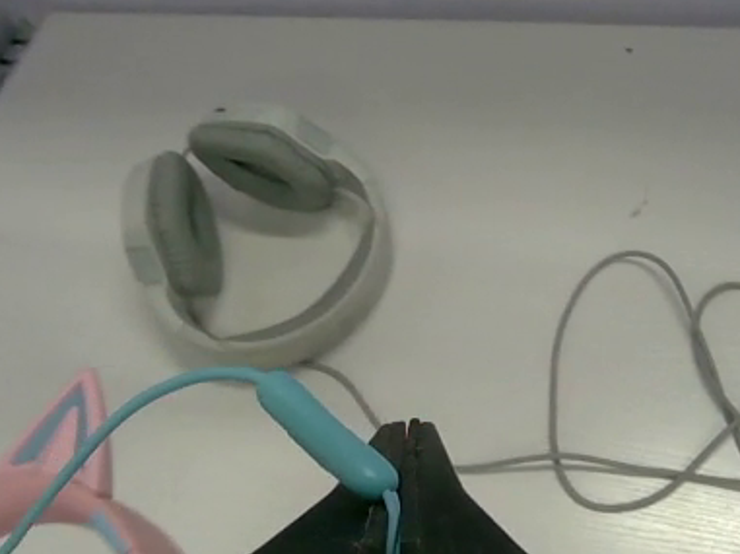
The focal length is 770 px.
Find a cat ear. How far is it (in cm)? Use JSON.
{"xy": [57, 434], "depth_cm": 26.4}
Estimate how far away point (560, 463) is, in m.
0.487
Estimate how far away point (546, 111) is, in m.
0.619
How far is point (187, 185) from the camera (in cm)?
57.0
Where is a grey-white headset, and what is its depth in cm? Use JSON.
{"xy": [269, 152], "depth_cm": 54.5}
